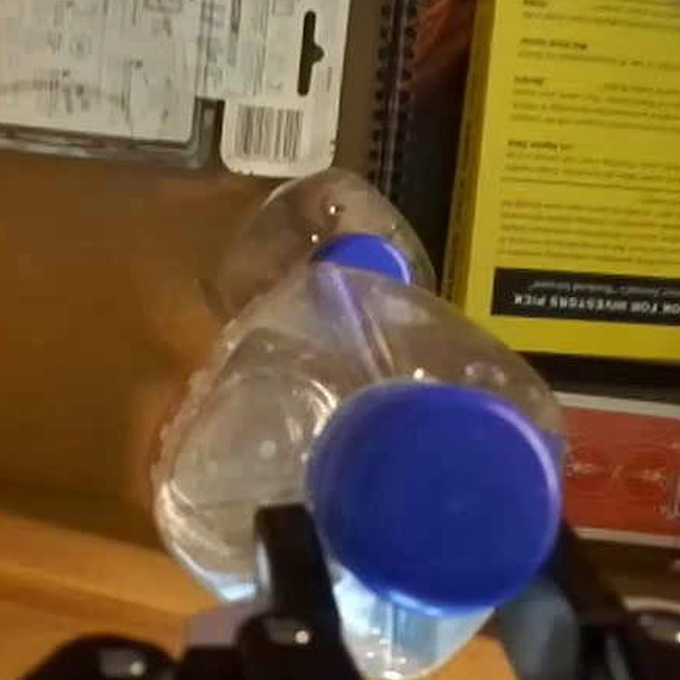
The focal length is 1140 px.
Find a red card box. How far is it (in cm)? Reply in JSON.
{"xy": [641, 472], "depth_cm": 51.9}
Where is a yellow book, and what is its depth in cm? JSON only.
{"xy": [635, 198], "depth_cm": 47.3}
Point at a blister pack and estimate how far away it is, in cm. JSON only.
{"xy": [73, 35], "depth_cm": 45.8}
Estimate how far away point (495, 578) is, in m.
0.154
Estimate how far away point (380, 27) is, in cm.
48.1
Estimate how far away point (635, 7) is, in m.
0.459
